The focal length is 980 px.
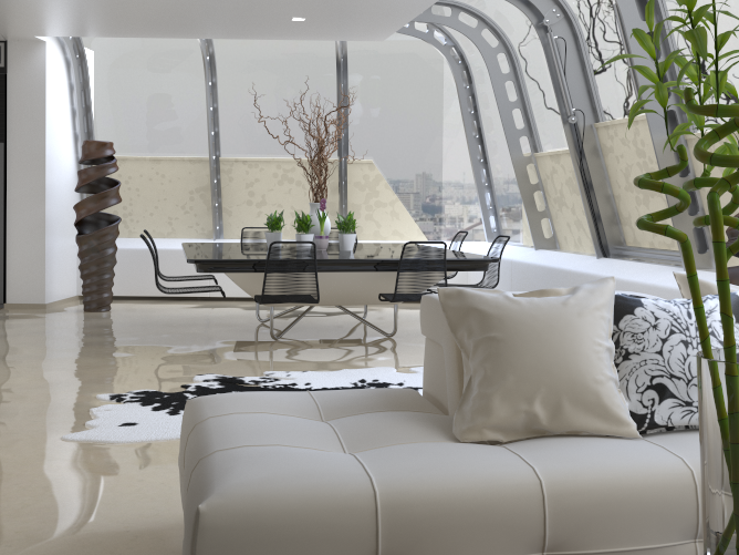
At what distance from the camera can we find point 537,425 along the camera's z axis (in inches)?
119

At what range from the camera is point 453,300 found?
3294 mm

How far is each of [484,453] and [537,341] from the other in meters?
0.43

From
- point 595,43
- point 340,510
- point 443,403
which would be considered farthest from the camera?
point 595,43

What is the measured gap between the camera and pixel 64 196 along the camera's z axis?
37.6 ft

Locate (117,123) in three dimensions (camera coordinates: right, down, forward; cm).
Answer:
(-302, -185, 1192)

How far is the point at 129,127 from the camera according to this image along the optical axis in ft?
39.2

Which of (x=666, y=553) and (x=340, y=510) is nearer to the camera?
(x=340, y=510)

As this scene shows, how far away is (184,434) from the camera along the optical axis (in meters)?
3.46

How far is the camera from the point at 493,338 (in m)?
3.11

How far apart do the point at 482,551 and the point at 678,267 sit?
528 centimetres

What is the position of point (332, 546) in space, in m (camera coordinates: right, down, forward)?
(-0.09, 0.68, 2.52)

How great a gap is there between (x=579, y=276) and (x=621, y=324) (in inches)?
210

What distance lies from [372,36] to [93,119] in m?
3.92

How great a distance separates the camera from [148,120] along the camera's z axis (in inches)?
468

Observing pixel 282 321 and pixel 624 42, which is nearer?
pixel 624 42

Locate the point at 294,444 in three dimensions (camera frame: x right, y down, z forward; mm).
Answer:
(-221, 498, 2986)

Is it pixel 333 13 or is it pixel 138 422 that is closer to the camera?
pixel 138 422

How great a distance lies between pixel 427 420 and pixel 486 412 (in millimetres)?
272

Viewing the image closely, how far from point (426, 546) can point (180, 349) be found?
574 centimetres

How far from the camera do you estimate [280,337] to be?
8646 millimetres

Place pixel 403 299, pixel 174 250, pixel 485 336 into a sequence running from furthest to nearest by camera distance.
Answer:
pixel 174 250, pixel 403 299, pixel 485 336

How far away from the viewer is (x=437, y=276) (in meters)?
7.52
